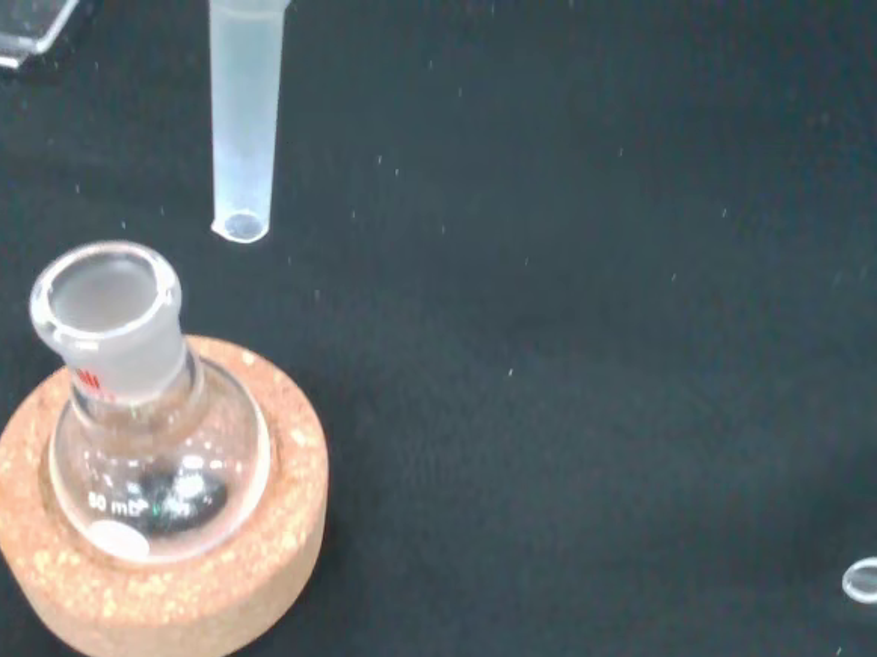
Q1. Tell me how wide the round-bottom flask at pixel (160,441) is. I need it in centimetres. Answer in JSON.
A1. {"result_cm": 4.0}

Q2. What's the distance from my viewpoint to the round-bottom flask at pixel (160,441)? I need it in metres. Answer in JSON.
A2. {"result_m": 0.195}

